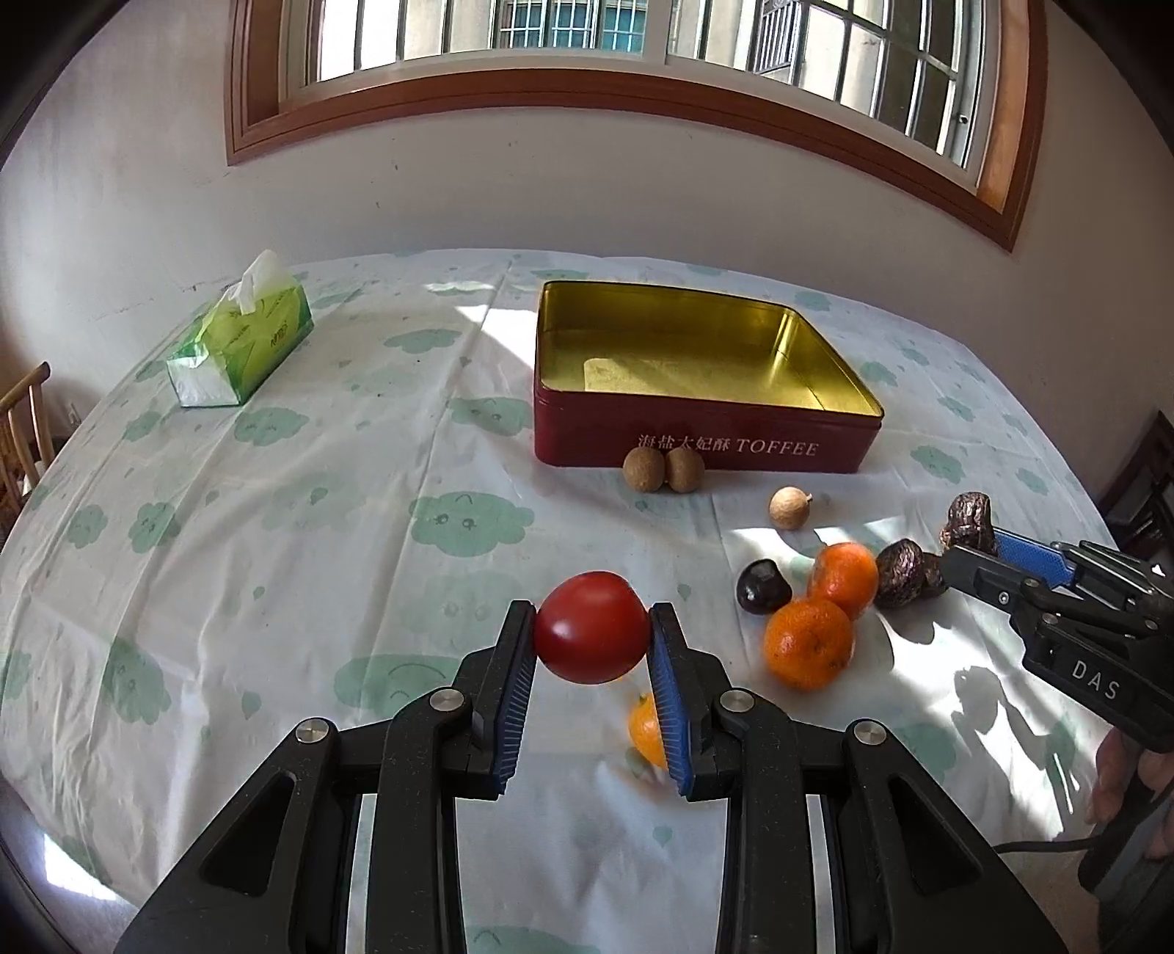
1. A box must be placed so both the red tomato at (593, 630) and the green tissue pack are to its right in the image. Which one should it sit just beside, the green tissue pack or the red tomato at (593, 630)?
the green tissue pack
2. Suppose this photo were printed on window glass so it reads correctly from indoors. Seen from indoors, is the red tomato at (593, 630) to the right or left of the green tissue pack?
right
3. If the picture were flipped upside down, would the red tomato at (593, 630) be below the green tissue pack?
no
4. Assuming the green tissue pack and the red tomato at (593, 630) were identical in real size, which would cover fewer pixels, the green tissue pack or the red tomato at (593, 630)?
the green tissue pack
